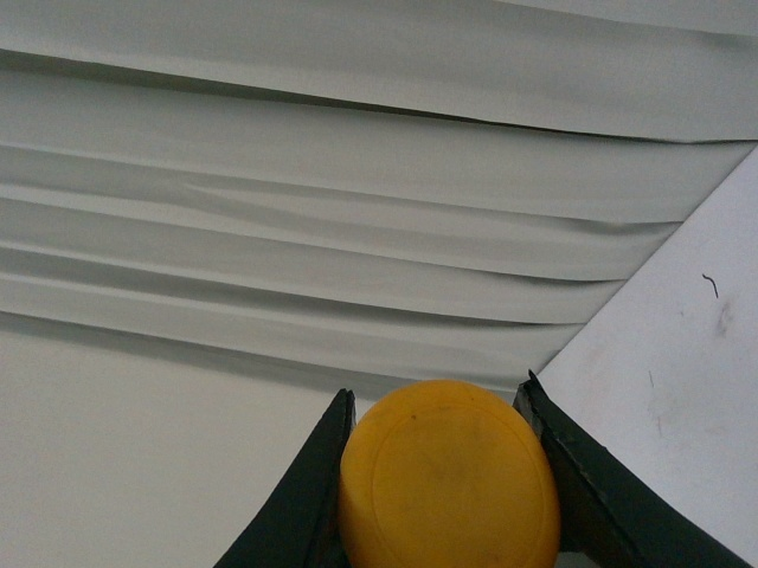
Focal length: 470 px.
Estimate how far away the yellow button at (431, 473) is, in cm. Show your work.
Actual span ≈ 3.5 cm
Edges: (341, 473), (551, 473)
Span in the image = 551 − 341 = 210 px
Distance from the camera = focal length × actual span ÷ span in the image = 470 × 3.5 ÷ 210 = 7.8 cm
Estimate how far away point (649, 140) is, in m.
0.39
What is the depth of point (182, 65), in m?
0.34
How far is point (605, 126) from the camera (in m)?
0.37
